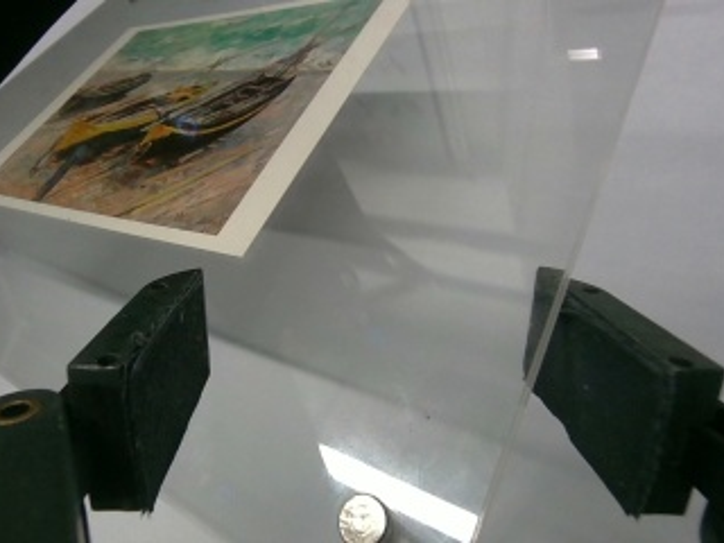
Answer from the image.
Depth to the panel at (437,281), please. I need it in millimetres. Maybe 168 millimetres.
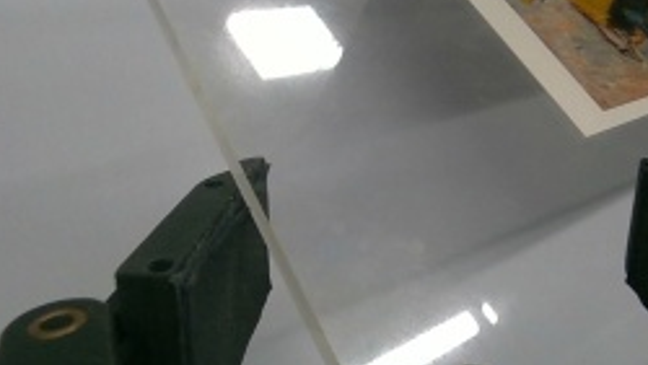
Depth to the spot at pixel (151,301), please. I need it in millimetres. Maybe 65 millimetres.
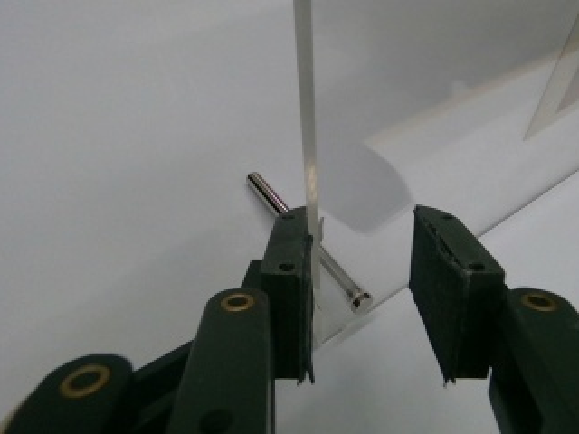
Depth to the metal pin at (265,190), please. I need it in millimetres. Maybe 152 millimetres.
